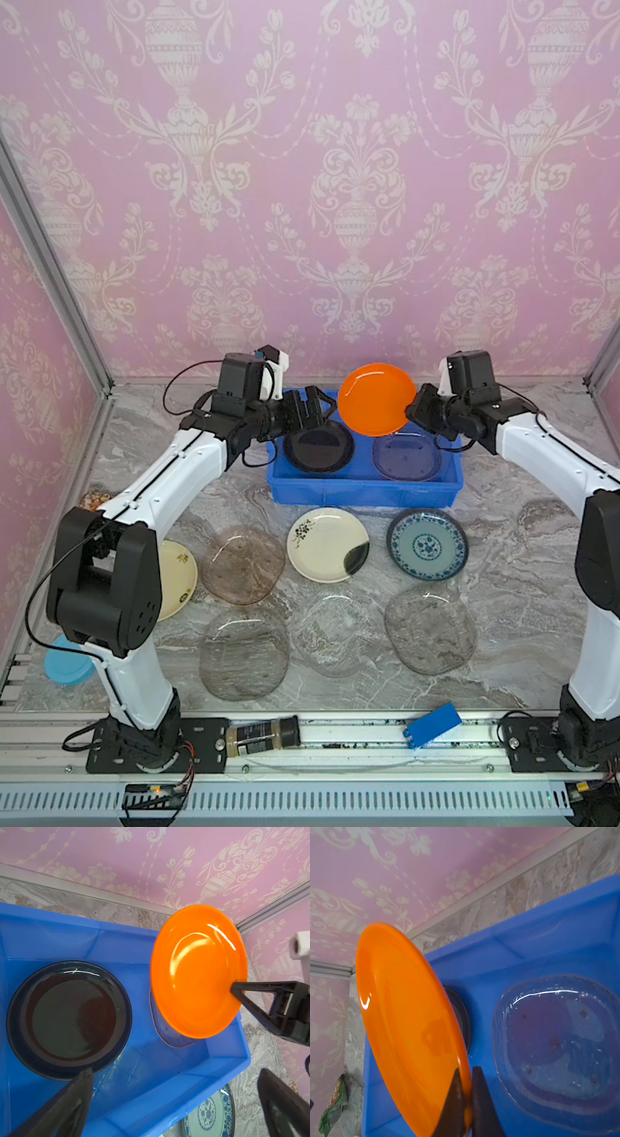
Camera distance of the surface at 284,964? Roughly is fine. approximately 610 mm
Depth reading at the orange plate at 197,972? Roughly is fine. approximately 221 mm
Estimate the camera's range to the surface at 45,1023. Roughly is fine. approximately 234 mm
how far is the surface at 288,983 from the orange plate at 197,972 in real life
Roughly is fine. approximately 114 mm
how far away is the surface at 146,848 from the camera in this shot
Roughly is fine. approximately 315 mm
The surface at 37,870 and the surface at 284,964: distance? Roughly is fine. approximately 760 mm
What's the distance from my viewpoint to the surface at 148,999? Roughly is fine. approximately 343 mm
